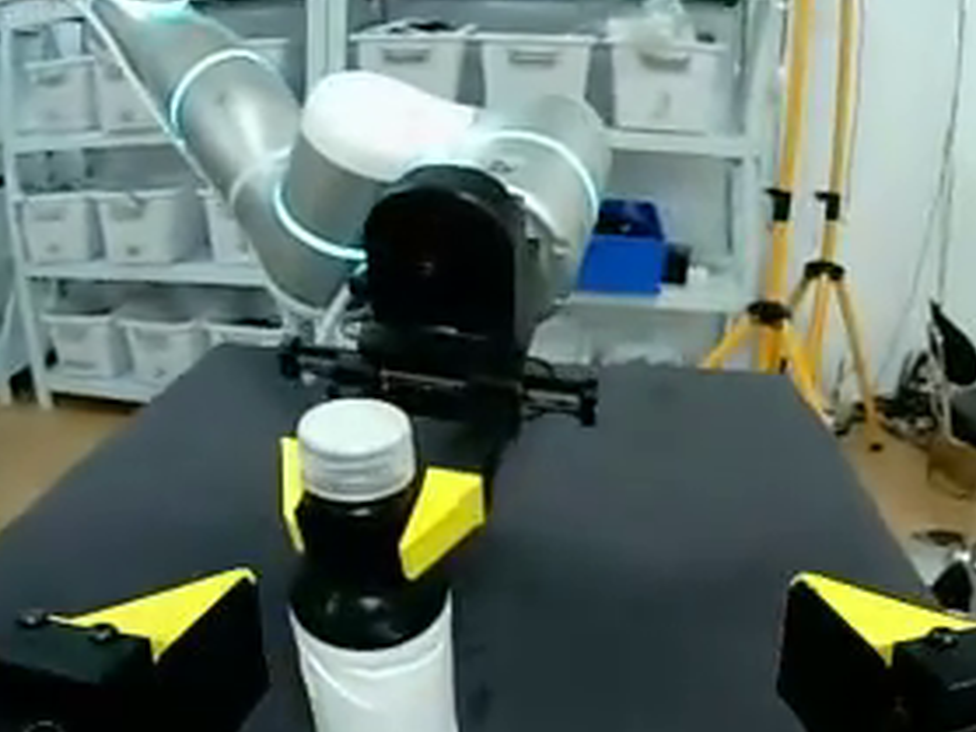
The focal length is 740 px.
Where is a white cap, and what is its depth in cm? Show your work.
Pixel: (355, 443)
Edge pixels: (302, 451), (414, 451)
Size in pixels = 414 - 302 = 112 px
True size ≈ 3.8 cm
Depth = focal length × true size / size in pixels = 740 × 3.8 / 112 = 25.1 cm
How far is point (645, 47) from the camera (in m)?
1.662
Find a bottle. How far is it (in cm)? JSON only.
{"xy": [369, 625], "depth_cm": 24.4}
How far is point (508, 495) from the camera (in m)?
0.582
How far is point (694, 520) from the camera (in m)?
0.548
